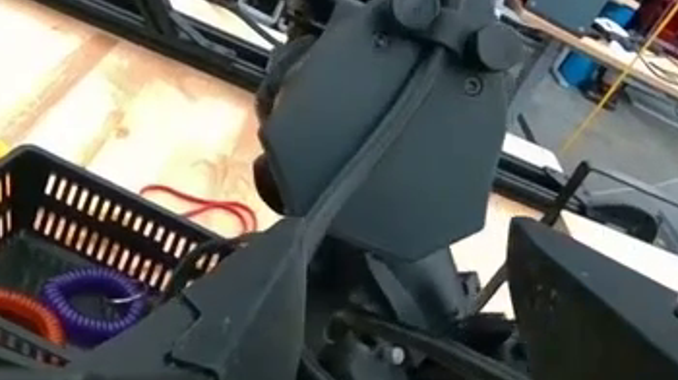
Prompt: Which way — right or left — should the gripper move to back off from the black basket @ (x=37, y=220)?
Response: right

Prompt: Relative to the purple coil, is the gripper on the right or the left in this photo?
Response: right

Prompt: In the image, which vertical direction moves the gripper toward the purple coil?
Response: down

Prompt: On screen, is the black basket @ (x=37, y=220) positioned down or up compared with the purple coil?
Response: up

